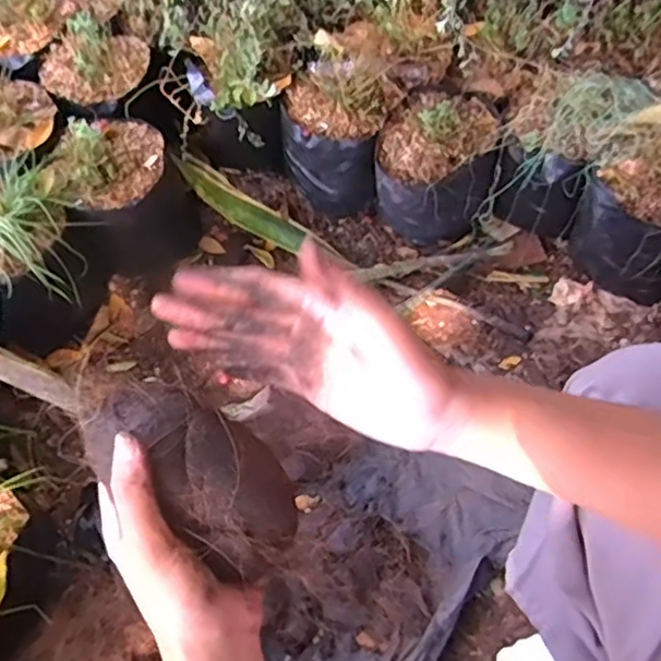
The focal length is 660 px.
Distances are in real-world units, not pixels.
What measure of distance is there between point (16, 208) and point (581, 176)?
0.643 metres

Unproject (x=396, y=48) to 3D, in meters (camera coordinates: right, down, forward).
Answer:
(0.084, -0.365, 0.856)

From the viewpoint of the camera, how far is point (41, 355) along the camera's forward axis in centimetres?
86.5

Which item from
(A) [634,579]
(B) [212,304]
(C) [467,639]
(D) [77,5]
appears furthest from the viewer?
(D) [77,5]

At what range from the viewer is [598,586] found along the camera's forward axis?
0.411 metres

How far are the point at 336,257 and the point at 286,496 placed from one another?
614 millimetres

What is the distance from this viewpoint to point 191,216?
93.0 cm

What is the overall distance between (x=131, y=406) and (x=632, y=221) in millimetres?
592

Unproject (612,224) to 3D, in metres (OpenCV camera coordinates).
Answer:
(0.307, -0.116, 0.732)

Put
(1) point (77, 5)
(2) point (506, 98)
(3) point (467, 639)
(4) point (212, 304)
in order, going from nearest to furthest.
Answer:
(4) point (212, 304) < (3) point (467, 639) < (2) point (506, 98) < (1) point (77, 5)

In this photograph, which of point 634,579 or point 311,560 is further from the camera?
point 311,560

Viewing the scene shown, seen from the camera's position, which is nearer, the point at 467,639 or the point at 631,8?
the point at 467,639

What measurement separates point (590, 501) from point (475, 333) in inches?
20.89

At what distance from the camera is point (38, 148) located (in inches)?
31.24

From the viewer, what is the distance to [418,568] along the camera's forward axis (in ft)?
2.366

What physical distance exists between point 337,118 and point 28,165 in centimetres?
37.9

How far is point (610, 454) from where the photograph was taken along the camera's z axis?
316 mm

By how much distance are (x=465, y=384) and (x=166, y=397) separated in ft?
0.470

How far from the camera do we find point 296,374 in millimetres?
347

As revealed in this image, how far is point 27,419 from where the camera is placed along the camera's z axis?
84.7 cm

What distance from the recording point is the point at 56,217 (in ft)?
2.537

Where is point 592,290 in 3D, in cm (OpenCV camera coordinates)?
(32.8, -5.0, 84.1)

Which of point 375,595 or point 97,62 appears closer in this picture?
point 375,595
